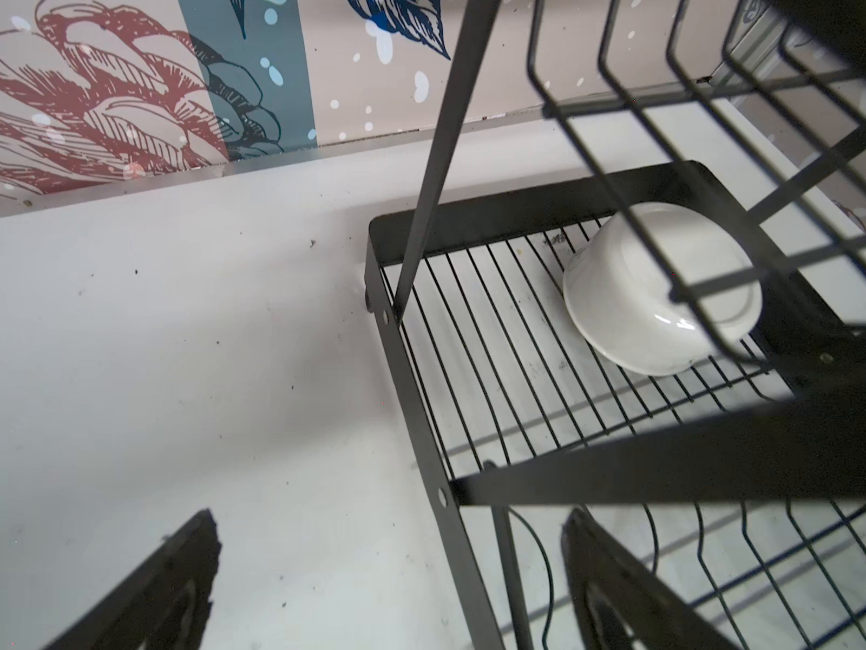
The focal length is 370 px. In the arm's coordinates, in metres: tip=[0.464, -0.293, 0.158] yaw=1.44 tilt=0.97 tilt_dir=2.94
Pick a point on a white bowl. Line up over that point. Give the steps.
White bowl: pixel (646, 332)
Where the gripper would land: (358, 530)
Error right in the picture: about 0.171 m
Error up in the picture: about 0.098 m
Picture right, in the arm's axes = (cos(yaw), sin(yaw)) = (cos(1.44), sin(1.44)) = (0.130, 0.991)
Picture up, in the arm's axes = (-sin(yaw), cos(yaw)) = (-0.991, 0.130)
Move = error right * picture right + error up * picture up = 0.171 * (0.130, 0.991) + 0.098 * (-0.991, 0.130) = (-0.075, 0.182) m
Goal = tip + move = (0.464, -0.293) + (-0.075, 0.182) = (0.389, -0.111) m
Distance to move = sqrt((-0.075)^2 + 0.182^2) = 0.197 m
Lined up already (within 0.02 m)? 0.197 >= 0.02, so no
